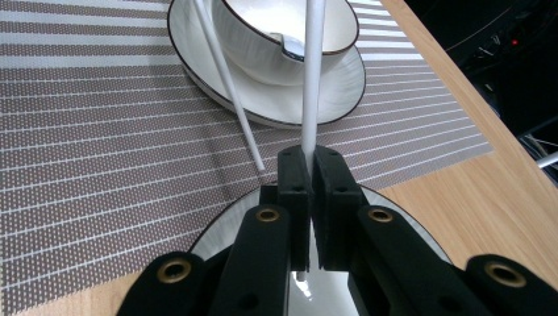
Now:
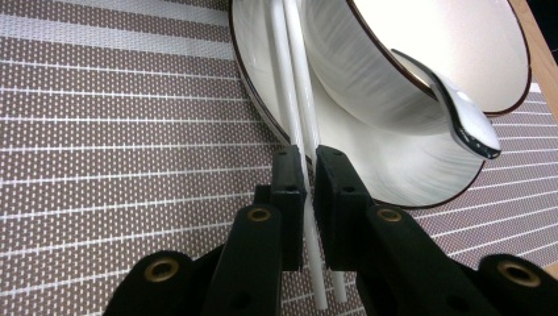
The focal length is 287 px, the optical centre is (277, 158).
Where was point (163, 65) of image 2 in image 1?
[134, 73]
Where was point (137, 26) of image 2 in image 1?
[112, 53]
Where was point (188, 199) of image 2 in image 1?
[164, 146]
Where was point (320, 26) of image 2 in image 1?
[221, 27]
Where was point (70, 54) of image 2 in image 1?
[73, 74]
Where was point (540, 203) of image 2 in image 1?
[429, 129]
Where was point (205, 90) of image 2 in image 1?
[164, 84]
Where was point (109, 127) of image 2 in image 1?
[106, 111]
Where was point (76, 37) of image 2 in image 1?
[75, 64]
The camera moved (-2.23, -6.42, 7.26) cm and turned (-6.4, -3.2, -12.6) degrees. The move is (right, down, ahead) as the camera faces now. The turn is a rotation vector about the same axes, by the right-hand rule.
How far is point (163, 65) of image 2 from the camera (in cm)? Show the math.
Same point in image 1: (134, 73)
Lens distortion: small
With the camera's turn undone = (134, 73) rotated by (6.4, 3.2, 12.6) degrees = (173, 11)
Parallax in y = 11 - 65 = -54 px
Pixels from centre = 11 - 158 = -147 px
Depth = (focal length × move down - pixels from centre × move ahead) / parallax = (287 × (-6.42) - (-147) × 7.26) / (-54) = (-1842.54 - (-1067.22)) / (-54) = -775.32 / (-54) = 14.4 cm
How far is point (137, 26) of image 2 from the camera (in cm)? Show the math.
Same point in image 1: (112, 53)
Lens distortion: small
With the camera's turn undone = (112, 53) rotated by (6.4, 3.2, 12.6) degrees = (155, -15)
Parallax in y = -15 - 26 = -41 px
Pixels from centre = -15 - 158 = -173 px
Depth = (focal length × move down - pixels from centre × move ahead) / parallax = (287 × (-6.42) - (-173) × 7.26) / (-41) = (-1842.54 - (-1255.98)) / (-41) = -586.56 / (-41) = 14.3 cm
